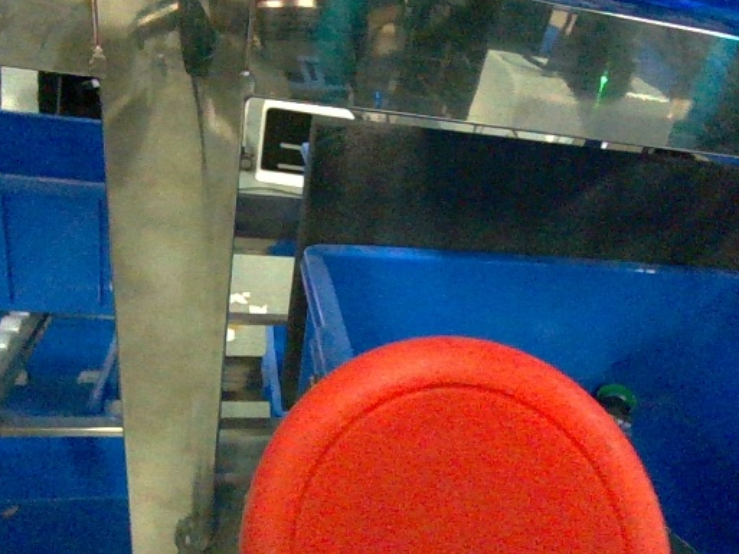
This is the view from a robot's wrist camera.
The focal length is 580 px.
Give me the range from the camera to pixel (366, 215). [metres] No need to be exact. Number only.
0.50
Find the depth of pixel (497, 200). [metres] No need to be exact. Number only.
0.52
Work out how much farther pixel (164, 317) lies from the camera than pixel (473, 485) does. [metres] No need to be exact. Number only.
0.11
